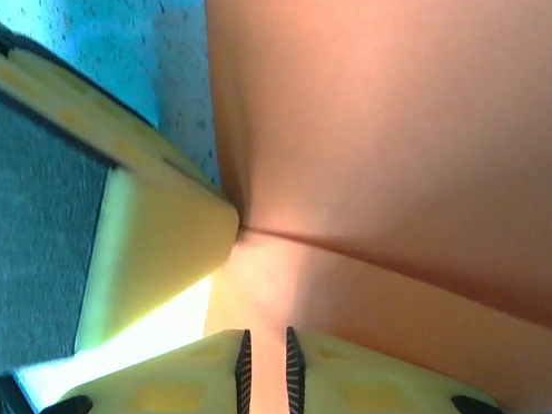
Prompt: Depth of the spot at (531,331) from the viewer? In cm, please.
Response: 6.7 cm

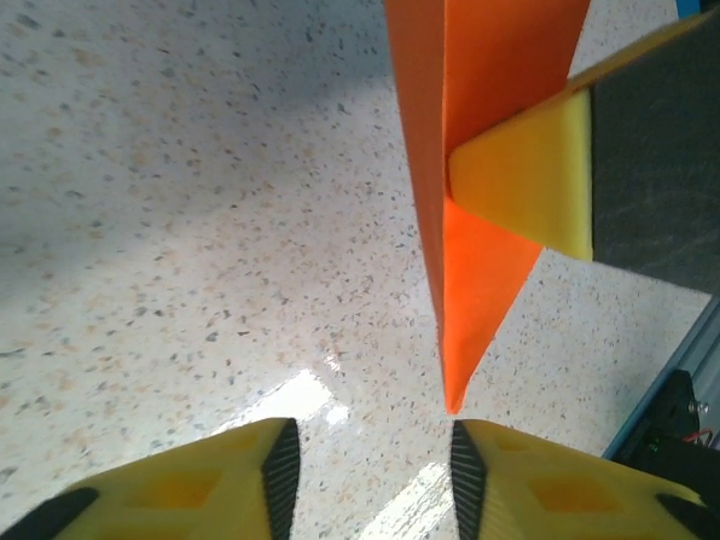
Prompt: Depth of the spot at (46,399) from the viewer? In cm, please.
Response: 14.5 cm

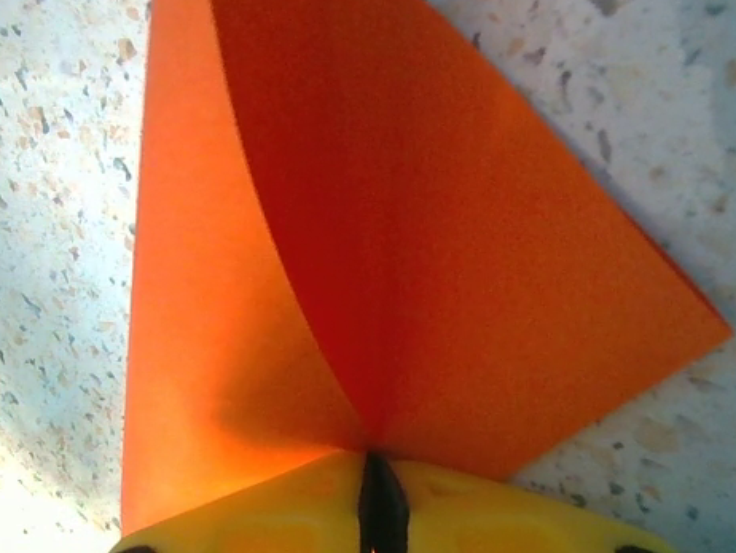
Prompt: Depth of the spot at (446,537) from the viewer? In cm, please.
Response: 6.6 cm

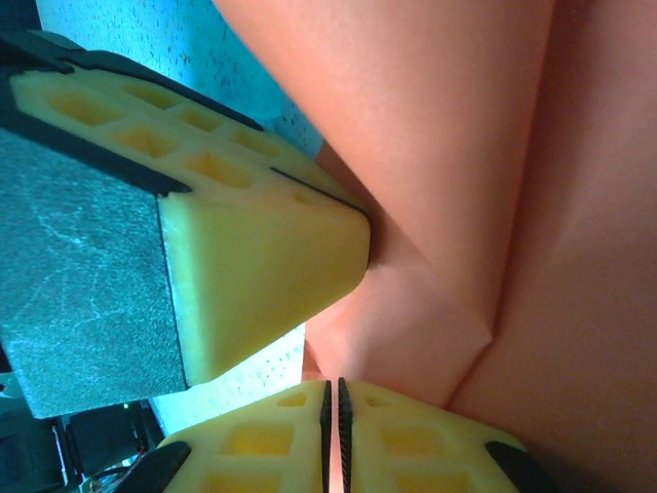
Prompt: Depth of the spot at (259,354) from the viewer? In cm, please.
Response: 14.5 cm

